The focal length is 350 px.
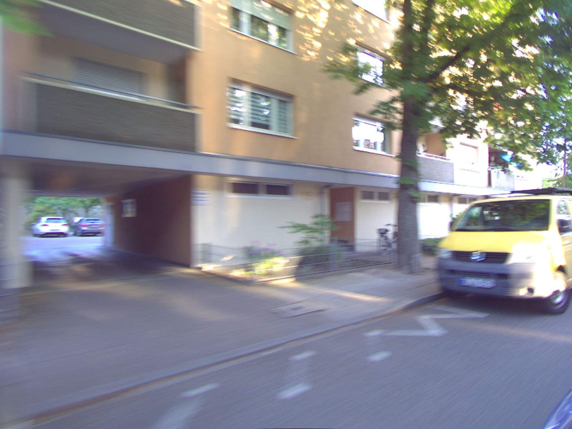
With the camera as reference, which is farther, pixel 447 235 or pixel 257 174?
pixel 257 174

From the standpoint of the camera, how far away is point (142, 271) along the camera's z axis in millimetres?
9195

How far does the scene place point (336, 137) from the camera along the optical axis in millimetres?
12855

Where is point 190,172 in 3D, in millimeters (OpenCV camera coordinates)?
(-2622, -1112, 9861)

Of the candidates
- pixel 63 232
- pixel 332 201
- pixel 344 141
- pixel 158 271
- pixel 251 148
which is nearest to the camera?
pixel 158 271

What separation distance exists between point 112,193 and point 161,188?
278 inches

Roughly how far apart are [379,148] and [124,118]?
1007cm

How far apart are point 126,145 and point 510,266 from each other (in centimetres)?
775

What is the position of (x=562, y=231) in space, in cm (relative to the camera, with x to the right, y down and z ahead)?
(449, 26, 561)

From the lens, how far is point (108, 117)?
8.02 meters

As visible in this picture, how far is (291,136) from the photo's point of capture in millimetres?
11567

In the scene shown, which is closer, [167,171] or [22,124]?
[22,124]

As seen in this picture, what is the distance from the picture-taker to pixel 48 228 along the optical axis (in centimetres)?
2599

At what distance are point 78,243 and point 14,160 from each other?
14.4 metres

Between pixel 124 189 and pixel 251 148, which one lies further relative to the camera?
pixel 124 189

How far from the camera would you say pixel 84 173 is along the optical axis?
10029 millimetres

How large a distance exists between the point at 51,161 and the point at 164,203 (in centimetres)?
409

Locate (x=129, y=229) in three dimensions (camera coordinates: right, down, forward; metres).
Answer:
(-6.44, 0.59, 14.95)

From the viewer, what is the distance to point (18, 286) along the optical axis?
735 cm

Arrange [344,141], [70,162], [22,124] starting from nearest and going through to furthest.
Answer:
[22,124]
[70,162]
[344,141]

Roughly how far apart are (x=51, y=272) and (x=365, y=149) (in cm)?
1090

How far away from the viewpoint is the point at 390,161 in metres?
14.8

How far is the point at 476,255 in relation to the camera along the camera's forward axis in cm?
585
